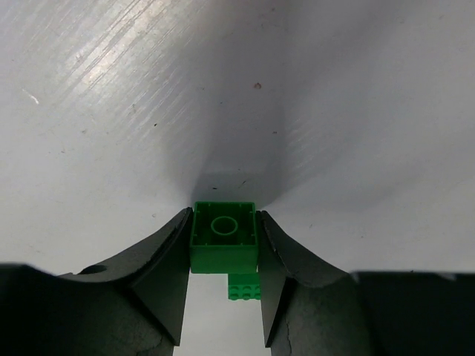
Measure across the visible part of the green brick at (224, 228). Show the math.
Physical size ≈ 3.3 cm
Edges: (224, 202), (224, 273)
Apparent size = 273 − 202 = 71 px
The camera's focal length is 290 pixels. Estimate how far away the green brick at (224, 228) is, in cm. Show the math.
Depth = focal length × physical size / apparent size = 290 × 3.3 / 71 = 13.5 cm
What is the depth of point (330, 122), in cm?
12.8
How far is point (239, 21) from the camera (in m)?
0.103
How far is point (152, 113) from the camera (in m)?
0.123
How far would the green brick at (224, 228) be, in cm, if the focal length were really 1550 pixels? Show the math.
Depth = focal length × physical size / apparent size = 1550 × 3.3 / 71 = 72.0 cm
